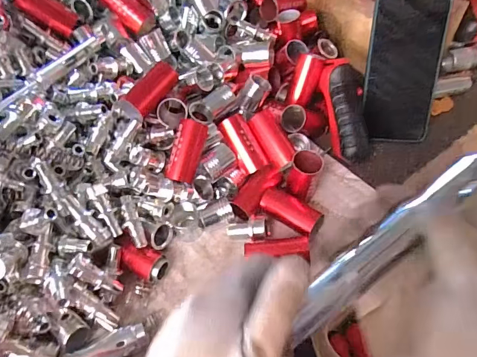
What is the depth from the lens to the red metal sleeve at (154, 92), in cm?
39.3
